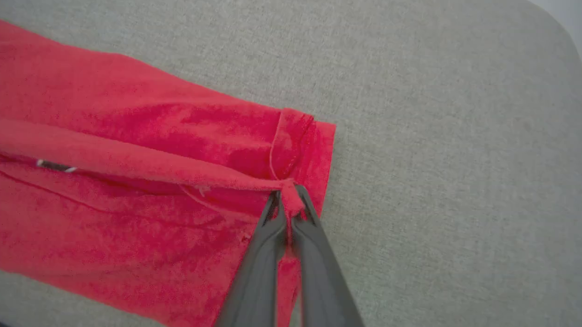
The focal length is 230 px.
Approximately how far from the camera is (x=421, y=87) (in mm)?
183

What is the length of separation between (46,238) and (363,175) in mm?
193

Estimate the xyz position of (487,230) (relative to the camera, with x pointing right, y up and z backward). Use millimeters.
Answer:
(134, -46, -149)

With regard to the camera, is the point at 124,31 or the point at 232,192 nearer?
the point at 232,192

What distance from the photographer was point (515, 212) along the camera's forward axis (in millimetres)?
156

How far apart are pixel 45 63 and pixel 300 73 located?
0.572ft

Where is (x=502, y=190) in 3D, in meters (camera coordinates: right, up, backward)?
(0.154, -0.020, -0.160)

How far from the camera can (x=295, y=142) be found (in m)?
0.144

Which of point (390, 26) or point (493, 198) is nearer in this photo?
point (493, 198)

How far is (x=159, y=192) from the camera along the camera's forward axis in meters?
0.135

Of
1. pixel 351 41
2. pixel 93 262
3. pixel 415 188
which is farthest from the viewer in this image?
pixel 351 41

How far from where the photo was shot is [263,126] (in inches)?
5.71

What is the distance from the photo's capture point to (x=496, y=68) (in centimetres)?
20.8

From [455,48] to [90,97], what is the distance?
0.291 metres

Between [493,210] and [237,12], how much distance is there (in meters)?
0.245

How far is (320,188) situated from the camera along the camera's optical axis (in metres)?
0.138

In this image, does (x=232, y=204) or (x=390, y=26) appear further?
(x=390, y=26)

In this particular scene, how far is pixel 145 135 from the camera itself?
141 mm

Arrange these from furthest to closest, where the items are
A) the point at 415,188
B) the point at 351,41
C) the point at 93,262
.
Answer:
the point at 351,41
the point at 415,188
the point at 93,262

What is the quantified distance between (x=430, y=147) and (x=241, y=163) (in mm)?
133

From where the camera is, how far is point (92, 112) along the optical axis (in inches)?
5.62

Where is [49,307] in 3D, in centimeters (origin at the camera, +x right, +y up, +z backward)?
(-14.3, -8.4, -12.1)

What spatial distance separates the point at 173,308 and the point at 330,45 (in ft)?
0.693
